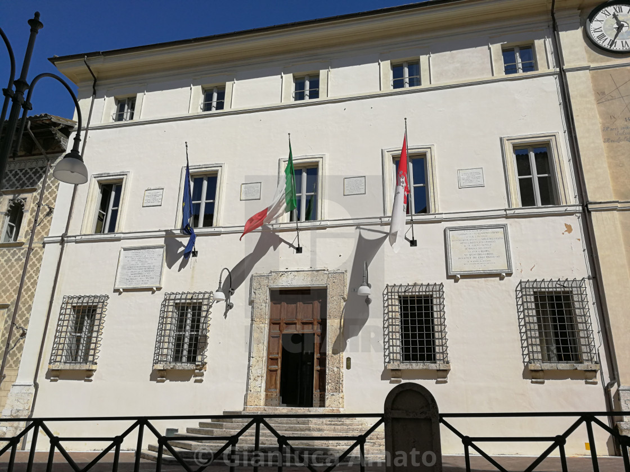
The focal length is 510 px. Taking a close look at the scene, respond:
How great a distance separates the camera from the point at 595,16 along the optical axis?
11.3 meters

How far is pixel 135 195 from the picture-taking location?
496 inches

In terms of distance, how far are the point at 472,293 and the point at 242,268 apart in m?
4.83

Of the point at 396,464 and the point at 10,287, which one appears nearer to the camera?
the point at 396,464

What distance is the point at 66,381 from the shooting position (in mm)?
11141

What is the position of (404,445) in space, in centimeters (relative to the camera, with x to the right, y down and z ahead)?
(89, 209, 508)

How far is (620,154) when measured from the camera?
10273mm

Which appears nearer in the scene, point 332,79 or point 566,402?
point 566,402

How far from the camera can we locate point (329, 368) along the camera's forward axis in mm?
9969

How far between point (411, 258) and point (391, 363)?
216 centimetres

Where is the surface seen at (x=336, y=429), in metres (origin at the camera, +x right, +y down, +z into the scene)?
(0.38, 3.38, 8.91)

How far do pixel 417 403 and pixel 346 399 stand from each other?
15.8 feet

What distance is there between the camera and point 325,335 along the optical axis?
10359 mm

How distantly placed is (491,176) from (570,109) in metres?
2.17

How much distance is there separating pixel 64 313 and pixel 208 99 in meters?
6.38

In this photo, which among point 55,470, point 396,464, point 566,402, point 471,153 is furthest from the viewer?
point 471,153

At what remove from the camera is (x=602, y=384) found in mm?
8844

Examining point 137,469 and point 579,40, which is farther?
point 579,40

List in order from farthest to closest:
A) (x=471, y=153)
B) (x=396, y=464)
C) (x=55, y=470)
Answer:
1. (x=471, y=153)
2. (x=55, y=470)
3. (x=396, y=464)

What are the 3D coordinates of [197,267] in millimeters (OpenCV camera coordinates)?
(-2622, 711, 11414)

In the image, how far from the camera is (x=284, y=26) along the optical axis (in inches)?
495

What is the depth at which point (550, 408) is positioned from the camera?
29.1 ft

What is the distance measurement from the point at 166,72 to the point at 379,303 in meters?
8.59
